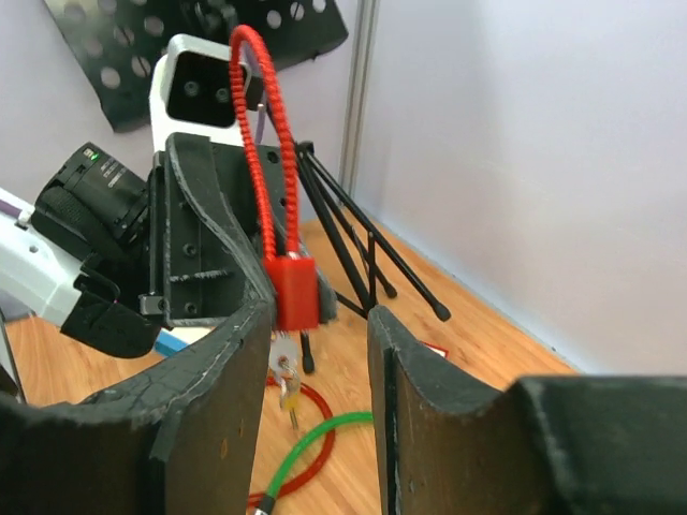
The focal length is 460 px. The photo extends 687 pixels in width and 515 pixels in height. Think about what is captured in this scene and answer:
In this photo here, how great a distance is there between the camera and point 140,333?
1.098ft

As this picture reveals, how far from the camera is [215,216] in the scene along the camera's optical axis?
21.2 centimetres

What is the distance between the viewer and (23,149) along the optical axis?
652mm

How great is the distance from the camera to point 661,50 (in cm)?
54.8

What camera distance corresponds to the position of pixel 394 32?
0.858m

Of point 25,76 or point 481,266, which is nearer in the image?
point 25,76

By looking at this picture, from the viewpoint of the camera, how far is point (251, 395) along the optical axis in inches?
4.63

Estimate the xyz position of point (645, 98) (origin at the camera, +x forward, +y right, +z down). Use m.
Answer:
(0.576, 0.378, -0.199)

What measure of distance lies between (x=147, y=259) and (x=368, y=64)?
755 mm

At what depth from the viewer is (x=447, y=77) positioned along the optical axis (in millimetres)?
798

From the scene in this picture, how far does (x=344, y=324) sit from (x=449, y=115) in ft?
1.356

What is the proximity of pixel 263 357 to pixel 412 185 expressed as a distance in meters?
0.847

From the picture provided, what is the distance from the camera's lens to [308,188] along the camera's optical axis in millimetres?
668

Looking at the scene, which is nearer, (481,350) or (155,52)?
(155,52)

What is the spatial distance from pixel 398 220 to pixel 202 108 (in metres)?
0.778

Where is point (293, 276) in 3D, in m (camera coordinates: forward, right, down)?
(0.184, -0.020, 0.007)

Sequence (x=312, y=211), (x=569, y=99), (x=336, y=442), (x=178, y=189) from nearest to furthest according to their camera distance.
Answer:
(x=178, y=189) < (x=336, y=442) < (x=569, y=99) < (x=312, y=211)
